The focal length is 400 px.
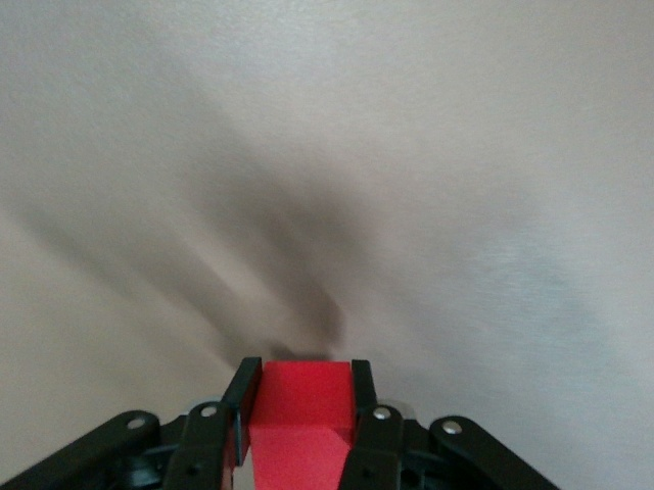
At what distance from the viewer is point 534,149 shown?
14.6cm

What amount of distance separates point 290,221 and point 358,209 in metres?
0.03

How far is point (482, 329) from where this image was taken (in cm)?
16.8

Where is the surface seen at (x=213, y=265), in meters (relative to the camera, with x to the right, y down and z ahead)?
(-0.050, 0.007, 0.168)

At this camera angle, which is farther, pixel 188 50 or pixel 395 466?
pixel 188 50

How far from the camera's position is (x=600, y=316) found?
16.4 cm

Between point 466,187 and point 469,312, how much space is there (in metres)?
0.05

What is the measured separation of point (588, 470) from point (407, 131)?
7.05 inches

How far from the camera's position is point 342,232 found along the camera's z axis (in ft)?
0.52

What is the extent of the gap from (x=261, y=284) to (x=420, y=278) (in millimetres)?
67

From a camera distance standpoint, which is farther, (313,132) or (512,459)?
(313,132)

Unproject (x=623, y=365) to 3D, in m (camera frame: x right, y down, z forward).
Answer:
(0.127, 0.051, 0.170)

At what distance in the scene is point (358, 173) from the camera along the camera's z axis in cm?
15.2

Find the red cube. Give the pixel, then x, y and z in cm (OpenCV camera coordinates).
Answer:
(300, 412), at (-1.0, 5.3, 12.9)

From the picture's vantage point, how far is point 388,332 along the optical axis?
171mm

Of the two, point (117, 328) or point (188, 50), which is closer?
point (188, 50)

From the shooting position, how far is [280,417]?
0.417 ft

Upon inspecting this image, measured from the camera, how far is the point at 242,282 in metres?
0.17
